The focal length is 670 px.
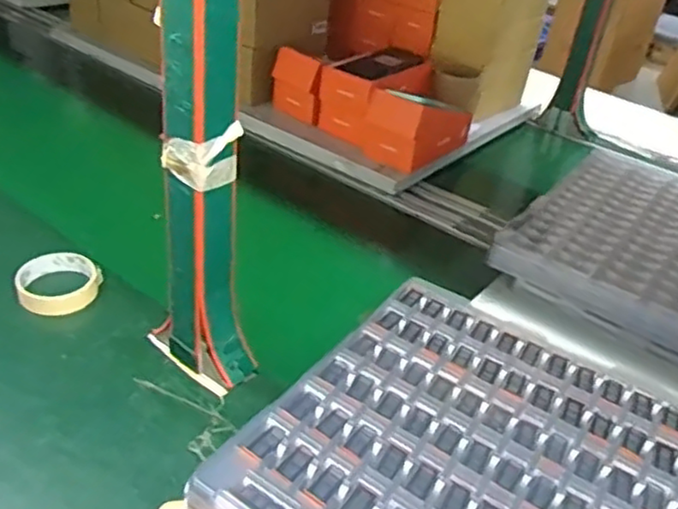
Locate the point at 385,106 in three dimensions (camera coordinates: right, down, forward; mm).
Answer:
(73, -232, 1050)

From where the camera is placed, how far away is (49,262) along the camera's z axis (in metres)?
0.777

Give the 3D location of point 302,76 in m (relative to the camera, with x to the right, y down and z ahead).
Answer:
(-0.062, -0.303, 1.140)

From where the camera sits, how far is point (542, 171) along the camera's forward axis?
1405mm

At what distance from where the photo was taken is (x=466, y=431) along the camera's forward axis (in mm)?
574

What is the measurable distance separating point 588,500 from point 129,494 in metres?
0.382

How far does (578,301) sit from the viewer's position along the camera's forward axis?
0.788 metres

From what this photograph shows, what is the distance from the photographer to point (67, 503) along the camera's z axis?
567 mm

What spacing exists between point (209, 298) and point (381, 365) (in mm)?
176

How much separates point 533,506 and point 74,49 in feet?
4.475

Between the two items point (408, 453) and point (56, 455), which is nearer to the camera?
point (408, 453)

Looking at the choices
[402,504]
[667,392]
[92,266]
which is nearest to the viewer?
[402,504]

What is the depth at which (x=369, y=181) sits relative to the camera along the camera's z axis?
1.056m

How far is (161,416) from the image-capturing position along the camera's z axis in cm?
64.3

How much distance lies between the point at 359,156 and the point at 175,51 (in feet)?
2.203

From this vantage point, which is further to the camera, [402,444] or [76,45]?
[76,45]

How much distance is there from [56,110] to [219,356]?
1.264 metres

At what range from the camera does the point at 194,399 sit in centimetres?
67.3

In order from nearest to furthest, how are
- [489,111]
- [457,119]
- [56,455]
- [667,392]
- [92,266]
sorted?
[56,455] → [667,392] → [92,266] → [457,119] → [489,111]

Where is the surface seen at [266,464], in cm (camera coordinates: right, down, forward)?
(-5.2, 15.0, 48.0)

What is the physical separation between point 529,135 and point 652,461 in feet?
3.001

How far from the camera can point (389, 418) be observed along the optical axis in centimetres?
56.4

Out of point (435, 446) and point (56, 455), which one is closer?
point (435, 446)
